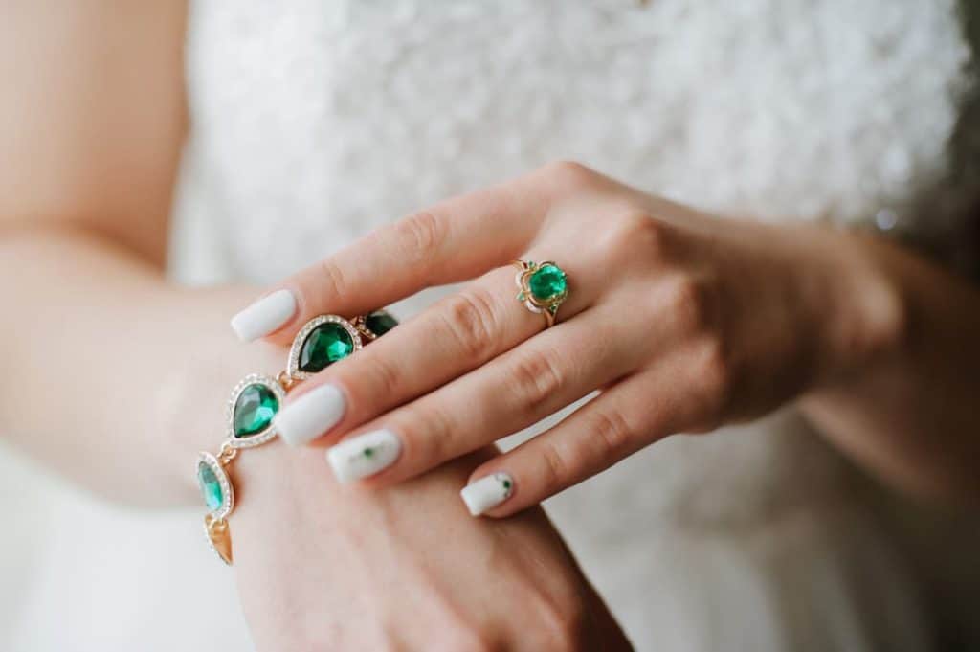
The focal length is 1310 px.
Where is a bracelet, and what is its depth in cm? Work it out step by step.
Position in the image: (266, 406)
Edges: (205, 533), (377, 310)
Size in pixels = √((377 − 205)² + (533 − 310)²) = 282 px
Actual size ≈ 6.2 cm
Depth = focal length × actual size ÷ size in pixels = 1310 × 6.2 ÷ 282 = 28.8 cm
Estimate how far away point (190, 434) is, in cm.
30.0
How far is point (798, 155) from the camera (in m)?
0.376
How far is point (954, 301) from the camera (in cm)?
39.4
